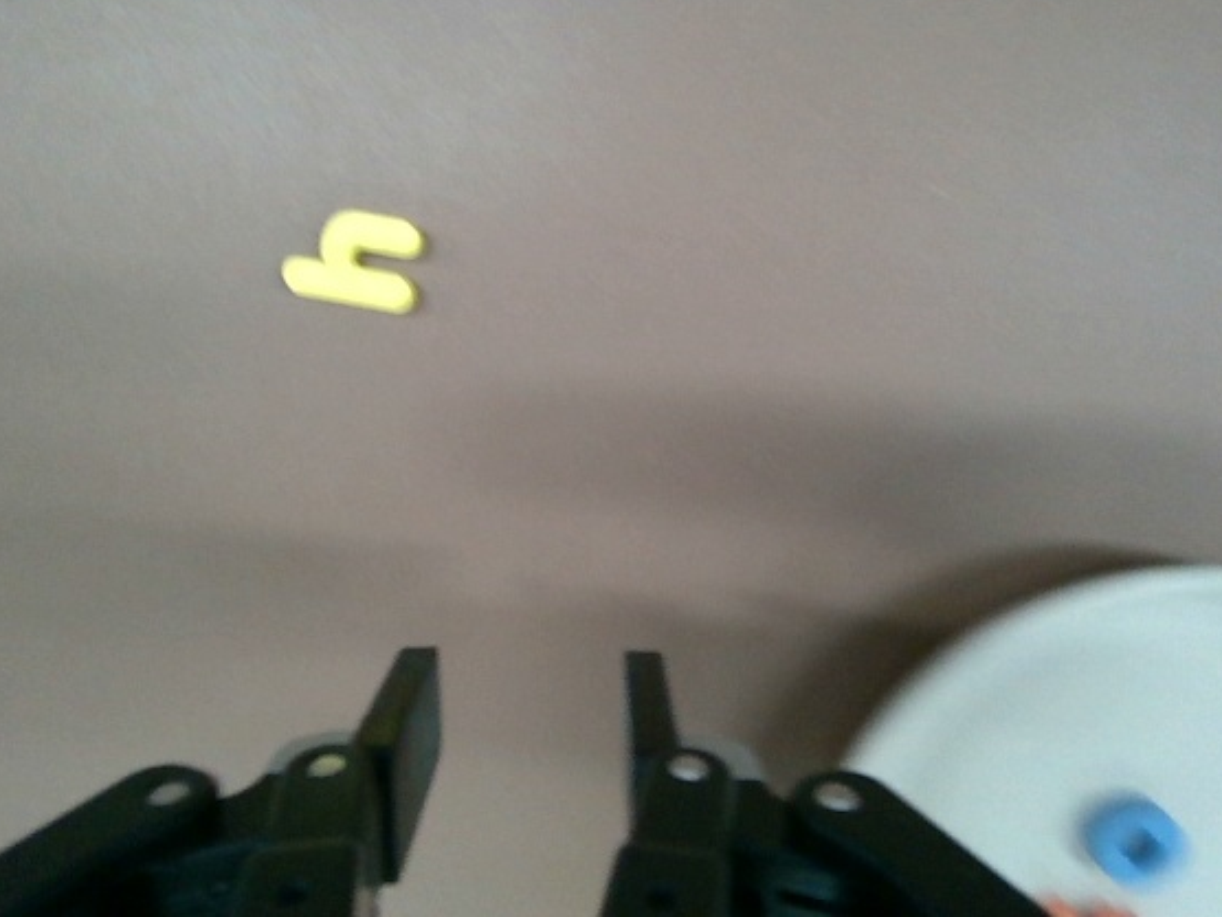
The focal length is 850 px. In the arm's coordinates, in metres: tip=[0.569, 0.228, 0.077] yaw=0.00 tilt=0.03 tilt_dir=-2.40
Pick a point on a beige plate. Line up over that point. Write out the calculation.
Beige plate: pixel (1113, 709)
Spot straight below the gripper: (556, 561)
Gap right in the image: about 0.159 m
Gap up in the image: about -0.043 m
Image right, in the arm's axes = (cos(yaw), sin(yaw)) = (cos(0.00), sin(0.00)) = (1.000, 0.000)
Image up, in the arm's axes = (-sin(yaw), cos(yaw)) = (0.000, 1.000)
Move = gap right * image right + gap up * image up = 0.159 * (1.000, 0.000) + (-0.043) * (0.000, 1.000) = (0.159, -0.043) m
Target = tip + move = (0.569, 0.228) + (0.159, -0.043) = (0.728, 0.185) m
Length of the move = sqrt(0.159^2 + (-0.043)^2) = 0.165 m
Lined up before the move (within 0.02 m)? 0.165 >= 0.02, so no
